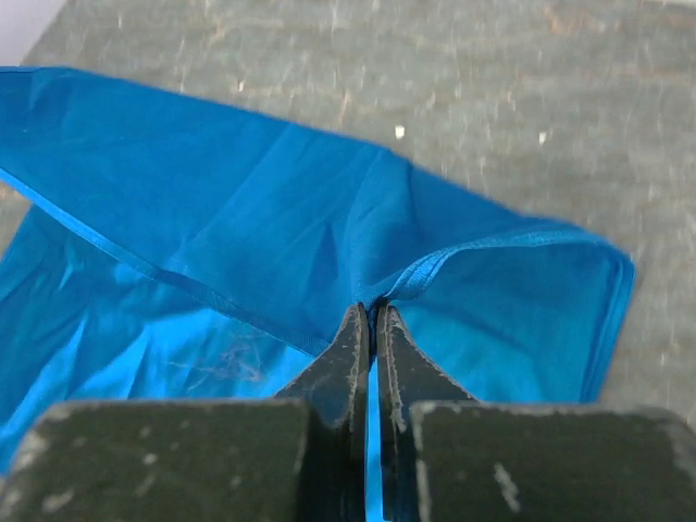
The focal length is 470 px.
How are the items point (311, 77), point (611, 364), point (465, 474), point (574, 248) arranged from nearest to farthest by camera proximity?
point (465, 474)
point (611, 364)
point (574, 248)
point (311, 77)

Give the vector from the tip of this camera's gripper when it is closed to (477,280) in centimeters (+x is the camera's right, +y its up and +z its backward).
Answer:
(6.8, 0.6, -12.5)

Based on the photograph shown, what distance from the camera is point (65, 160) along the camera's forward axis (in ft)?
1.178

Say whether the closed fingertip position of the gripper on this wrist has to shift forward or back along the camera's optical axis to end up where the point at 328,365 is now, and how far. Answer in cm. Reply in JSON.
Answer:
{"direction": "back", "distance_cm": 5.3}

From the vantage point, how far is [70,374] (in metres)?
0.367

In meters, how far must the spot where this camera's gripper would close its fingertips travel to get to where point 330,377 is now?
0.062

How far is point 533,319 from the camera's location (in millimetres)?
260

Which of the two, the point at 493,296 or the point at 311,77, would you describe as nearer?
the point at 493,296

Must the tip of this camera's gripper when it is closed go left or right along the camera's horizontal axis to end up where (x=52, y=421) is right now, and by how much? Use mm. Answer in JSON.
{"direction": "left", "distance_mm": 30}

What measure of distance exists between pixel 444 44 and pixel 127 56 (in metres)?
0.320

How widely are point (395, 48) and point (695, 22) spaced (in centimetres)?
20.1

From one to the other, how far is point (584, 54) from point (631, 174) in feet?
0.311

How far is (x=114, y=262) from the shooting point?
38.9cm

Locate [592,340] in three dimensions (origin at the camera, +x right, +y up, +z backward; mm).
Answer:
(133, -44, -247)

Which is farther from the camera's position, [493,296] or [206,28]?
[206,28]

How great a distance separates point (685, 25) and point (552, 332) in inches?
8.62

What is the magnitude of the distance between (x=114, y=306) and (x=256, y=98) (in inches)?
7.87

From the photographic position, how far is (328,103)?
0.367 meters

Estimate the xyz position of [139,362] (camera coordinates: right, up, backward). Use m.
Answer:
(-0.150, -0.074, -0.350)

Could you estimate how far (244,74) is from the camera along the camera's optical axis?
412 millimetres

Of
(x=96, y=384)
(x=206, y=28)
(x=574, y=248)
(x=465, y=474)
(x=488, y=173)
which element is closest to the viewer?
(x=465, y=474)

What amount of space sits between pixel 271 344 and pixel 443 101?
0.207 meters

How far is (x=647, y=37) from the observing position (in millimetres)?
292

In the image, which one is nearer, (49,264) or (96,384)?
(96,384)

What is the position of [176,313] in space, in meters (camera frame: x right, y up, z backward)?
(-0.124, -0.039, -0.351)

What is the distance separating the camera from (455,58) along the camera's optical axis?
0.340 metres

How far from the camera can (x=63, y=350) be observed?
0.376 m
